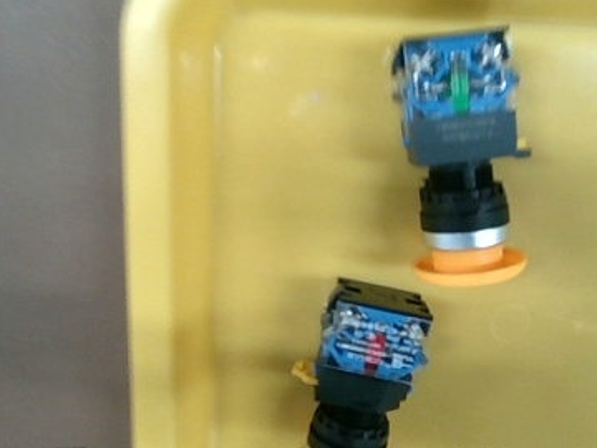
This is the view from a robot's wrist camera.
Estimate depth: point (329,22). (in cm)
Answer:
22.2 centimeters or so.
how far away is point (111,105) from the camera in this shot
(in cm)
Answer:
Roughly 23.2 centimeters from the viewpoint.
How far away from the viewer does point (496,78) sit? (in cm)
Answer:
Point (496,78) sits about 19.9 centimeters away.
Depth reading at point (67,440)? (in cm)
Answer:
About 26.4 centimeters.
